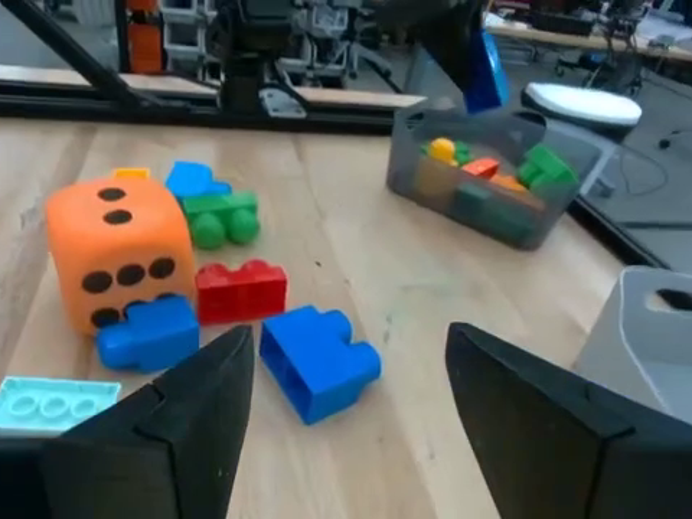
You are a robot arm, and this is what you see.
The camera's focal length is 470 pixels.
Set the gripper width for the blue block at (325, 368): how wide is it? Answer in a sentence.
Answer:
My estimate is 5.8 centimetres.
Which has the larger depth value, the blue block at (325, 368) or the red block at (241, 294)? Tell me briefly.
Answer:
The red block, I'd say.
